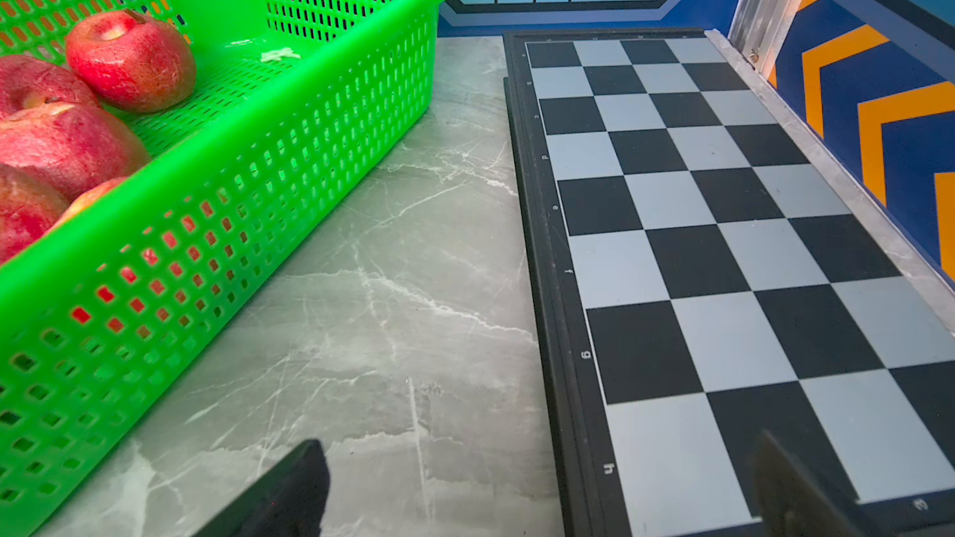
For the green basket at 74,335 versus the bare red apple at 74,147, the item nearer the tool tip is the green basket.
